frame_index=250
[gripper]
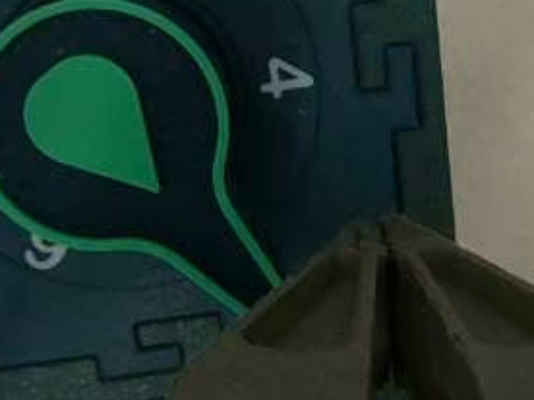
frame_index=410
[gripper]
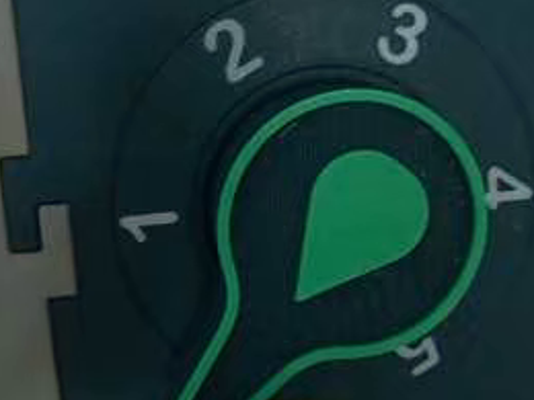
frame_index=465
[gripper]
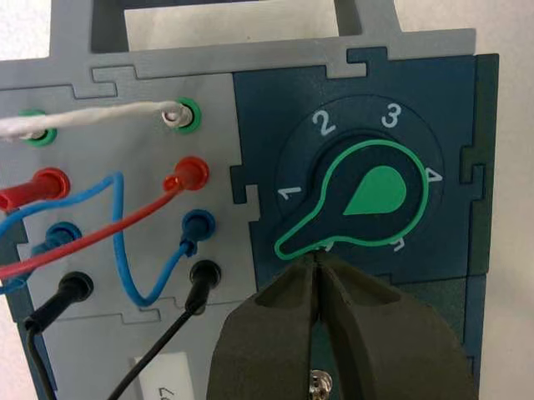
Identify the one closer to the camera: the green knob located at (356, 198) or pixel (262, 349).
pixel (262, 349)
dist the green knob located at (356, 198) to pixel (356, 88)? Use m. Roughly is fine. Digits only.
0.05
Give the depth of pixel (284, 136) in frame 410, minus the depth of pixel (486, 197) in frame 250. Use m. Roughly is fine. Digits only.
-0.12
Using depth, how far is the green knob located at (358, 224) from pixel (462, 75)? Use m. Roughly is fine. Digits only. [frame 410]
0.03
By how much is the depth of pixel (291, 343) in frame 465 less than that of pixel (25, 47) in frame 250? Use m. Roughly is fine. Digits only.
0.07
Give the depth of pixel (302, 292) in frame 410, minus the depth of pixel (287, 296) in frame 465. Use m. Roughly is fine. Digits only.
0.05
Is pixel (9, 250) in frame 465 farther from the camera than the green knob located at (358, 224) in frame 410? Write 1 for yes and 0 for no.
1
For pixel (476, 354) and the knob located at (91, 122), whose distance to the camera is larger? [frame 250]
knob located at (91, 122)
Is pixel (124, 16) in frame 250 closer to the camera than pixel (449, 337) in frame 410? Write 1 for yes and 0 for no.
1
